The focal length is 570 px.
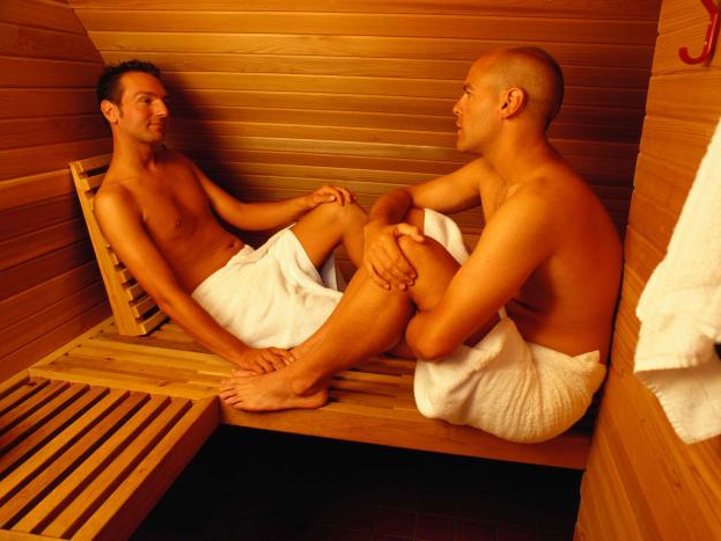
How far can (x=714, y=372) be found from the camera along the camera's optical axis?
781 mm

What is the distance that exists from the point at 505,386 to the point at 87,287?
5.55 feet

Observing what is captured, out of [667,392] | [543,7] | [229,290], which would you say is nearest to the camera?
[667,392]

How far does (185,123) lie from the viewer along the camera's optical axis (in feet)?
8.23

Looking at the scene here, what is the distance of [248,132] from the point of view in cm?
252

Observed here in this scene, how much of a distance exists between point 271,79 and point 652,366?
73.2 inches

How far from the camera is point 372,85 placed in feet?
7.10

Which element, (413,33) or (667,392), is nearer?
(667,392)

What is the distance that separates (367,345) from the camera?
1.66 m

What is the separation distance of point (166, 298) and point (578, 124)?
1.65 meters

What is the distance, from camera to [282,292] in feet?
6.79

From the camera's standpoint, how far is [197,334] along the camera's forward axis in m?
1.96

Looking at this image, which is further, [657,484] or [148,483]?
[148,483]

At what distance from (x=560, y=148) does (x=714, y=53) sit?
125 centimetres

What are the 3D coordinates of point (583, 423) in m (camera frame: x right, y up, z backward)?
(0.68, -0.47, -1.73)

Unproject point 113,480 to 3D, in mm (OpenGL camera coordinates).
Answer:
(-620, -526, -1420)

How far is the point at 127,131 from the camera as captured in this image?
209 centimetres

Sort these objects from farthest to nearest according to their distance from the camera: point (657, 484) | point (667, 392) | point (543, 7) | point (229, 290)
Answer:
point (229, 290)
point (543, 7)
point (657, 484)
point (667, 392)

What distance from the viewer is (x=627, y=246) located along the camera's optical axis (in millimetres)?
1462

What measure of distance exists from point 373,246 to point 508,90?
1.79 ft

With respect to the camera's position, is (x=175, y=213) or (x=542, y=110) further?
(x=175, y=213)

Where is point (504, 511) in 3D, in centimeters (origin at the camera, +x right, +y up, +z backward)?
(51, -85, -199)

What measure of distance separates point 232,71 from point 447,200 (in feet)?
3.26
